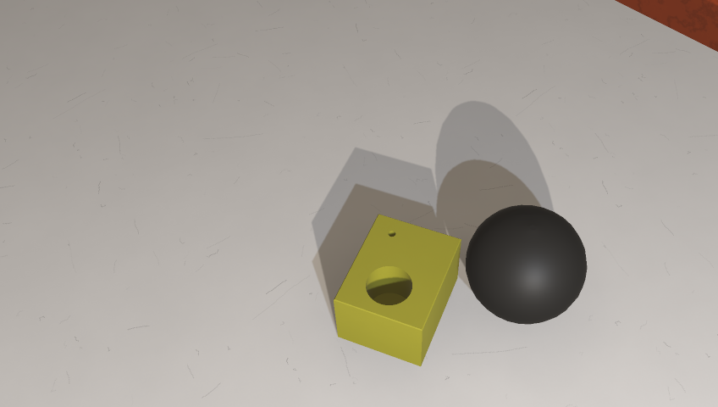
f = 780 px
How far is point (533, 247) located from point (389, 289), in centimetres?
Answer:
9 cm.
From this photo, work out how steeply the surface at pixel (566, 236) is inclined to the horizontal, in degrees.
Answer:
35°.
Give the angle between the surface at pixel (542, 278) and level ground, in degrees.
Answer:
50°.
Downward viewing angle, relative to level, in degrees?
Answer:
50°.
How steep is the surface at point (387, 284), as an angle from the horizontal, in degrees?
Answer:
90°.
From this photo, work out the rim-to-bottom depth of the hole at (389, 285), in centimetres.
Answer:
3 cm.
